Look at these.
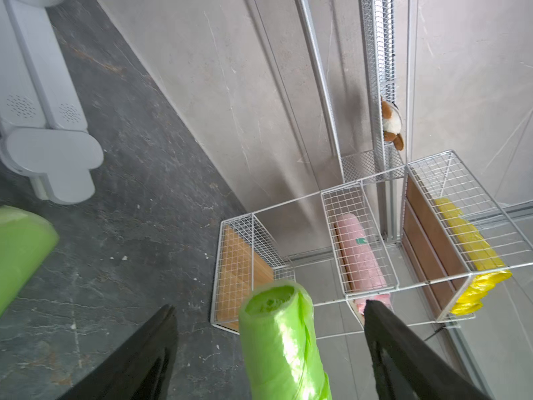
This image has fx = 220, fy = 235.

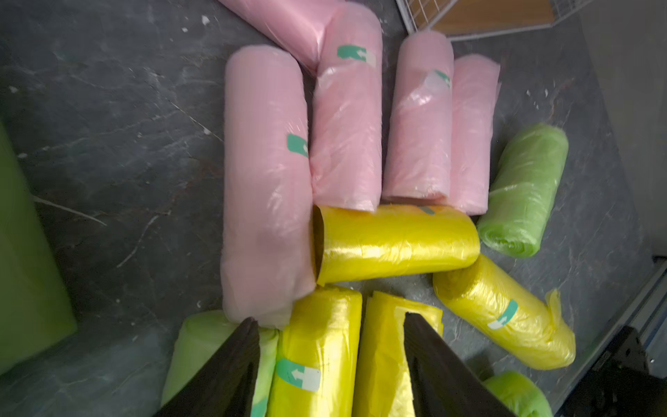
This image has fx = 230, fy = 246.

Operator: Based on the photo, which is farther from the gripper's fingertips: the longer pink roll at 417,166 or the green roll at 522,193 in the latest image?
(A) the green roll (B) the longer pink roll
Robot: A
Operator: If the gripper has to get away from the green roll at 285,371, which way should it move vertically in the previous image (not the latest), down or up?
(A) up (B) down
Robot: A
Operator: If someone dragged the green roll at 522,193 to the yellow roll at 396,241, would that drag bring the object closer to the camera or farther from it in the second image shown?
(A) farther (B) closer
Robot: B
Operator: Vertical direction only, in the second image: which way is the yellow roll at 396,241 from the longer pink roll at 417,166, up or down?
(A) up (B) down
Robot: B
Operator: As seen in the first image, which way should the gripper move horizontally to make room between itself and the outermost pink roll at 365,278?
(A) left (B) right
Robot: A
